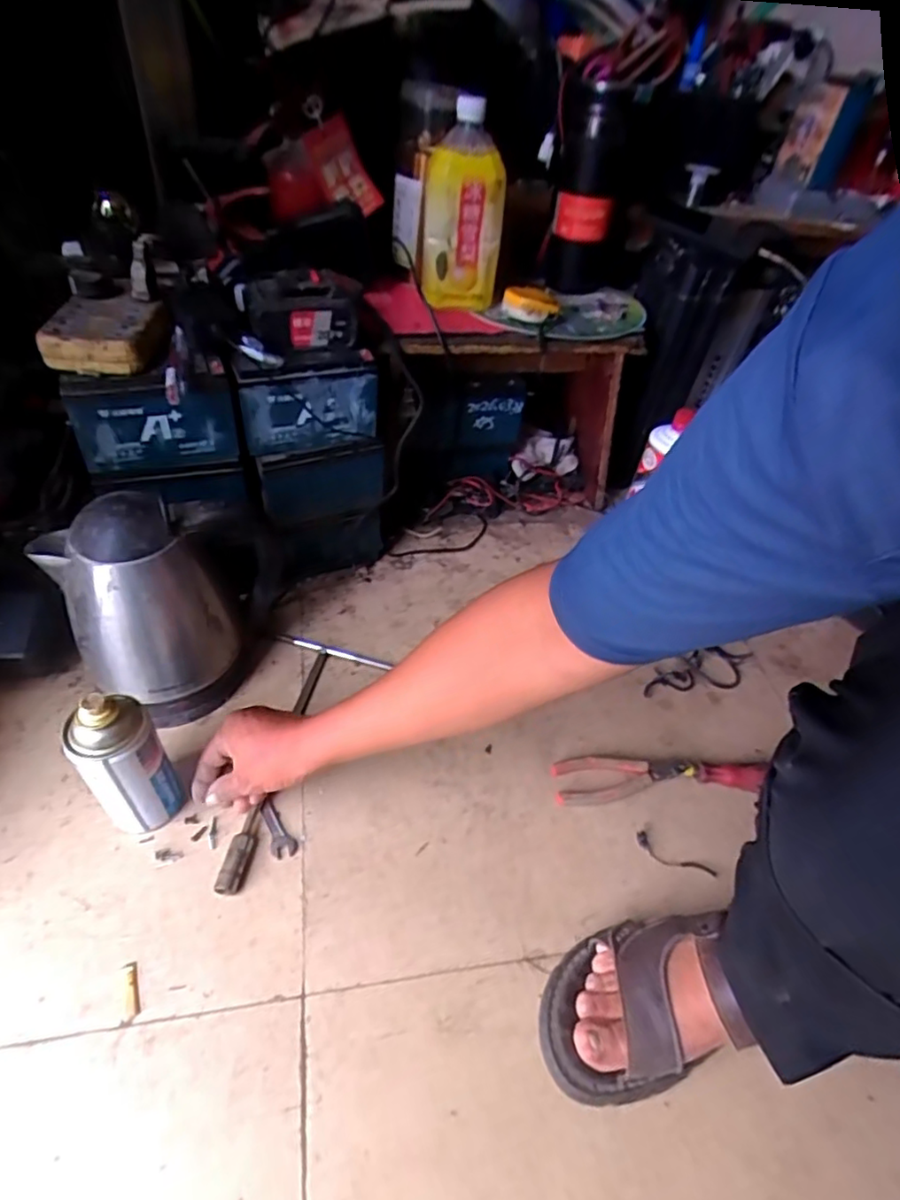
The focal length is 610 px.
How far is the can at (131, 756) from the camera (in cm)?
53.9
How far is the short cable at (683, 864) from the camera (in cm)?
62.6
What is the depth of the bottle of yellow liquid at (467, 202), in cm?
78.4
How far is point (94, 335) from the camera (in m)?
0.579
